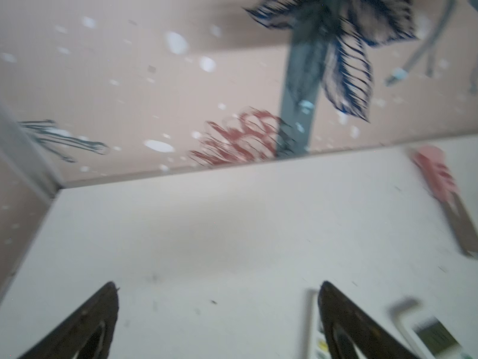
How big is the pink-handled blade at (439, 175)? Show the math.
Physical span ≈ 12.1 cm
Edge pixels: (422, 146), (452, 197)
Span in pixels = √((452 - 422)² + (197 - 146)²) = 59 px
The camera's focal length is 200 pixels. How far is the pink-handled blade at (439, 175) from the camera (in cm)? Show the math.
Depth = focal length × physical span / span in pixels = 200 × 12.1 / 59 = 41.0 cm
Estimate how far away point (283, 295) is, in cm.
29.1
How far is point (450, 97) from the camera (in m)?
0.469
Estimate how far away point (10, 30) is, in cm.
30.7
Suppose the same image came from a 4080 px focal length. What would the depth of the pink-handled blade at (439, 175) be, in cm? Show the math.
Depth = focal length × physical span / span in pixels = 4080 × 12.1 / 59 = 836.7 cm
